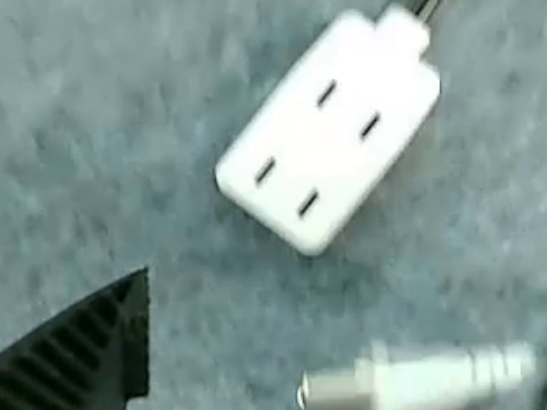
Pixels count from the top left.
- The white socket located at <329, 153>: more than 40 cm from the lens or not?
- No.
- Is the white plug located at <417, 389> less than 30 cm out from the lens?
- Yes.
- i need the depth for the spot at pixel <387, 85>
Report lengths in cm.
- Approx. 17.4 cm.
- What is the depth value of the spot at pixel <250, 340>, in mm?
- Approx. 200 mm.
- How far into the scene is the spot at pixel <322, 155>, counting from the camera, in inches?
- Approx. 6.9 in.
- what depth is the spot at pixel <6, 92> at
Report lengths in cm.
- Approx. 19.1 cm.
